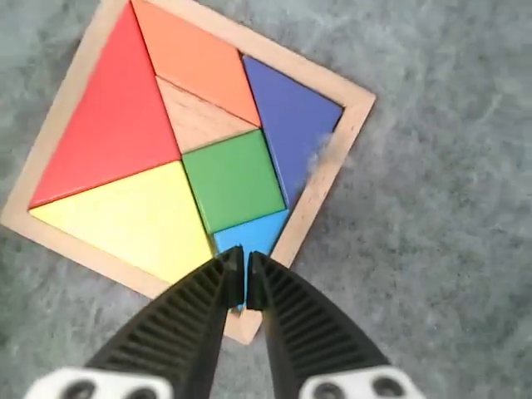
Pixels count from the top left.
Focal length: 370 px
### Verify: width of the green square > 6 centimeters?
No

